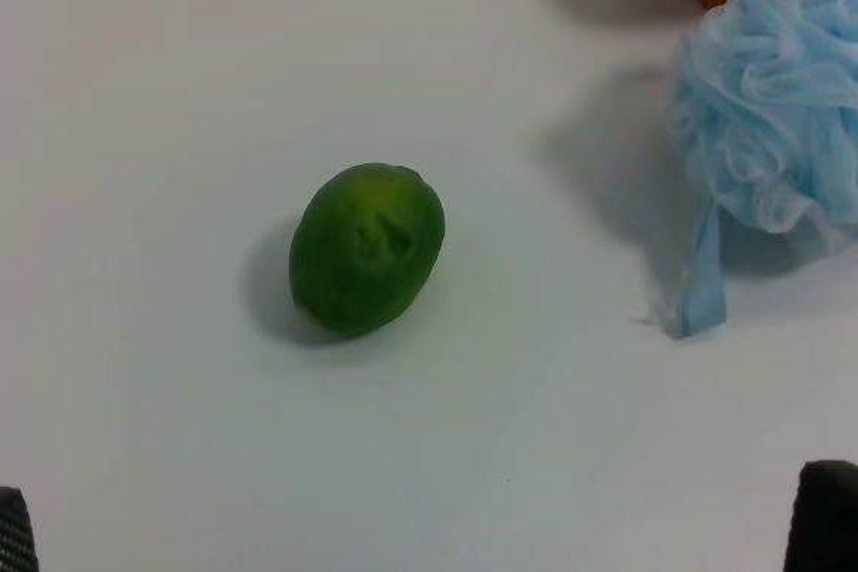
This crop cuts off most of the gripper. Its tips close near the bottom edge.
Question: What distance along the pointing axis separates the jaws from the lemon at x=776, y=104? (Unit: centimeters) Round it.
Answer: 19 cm

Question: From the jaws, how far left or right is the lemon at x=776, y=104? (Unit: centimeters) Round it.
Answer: right: 13 cm

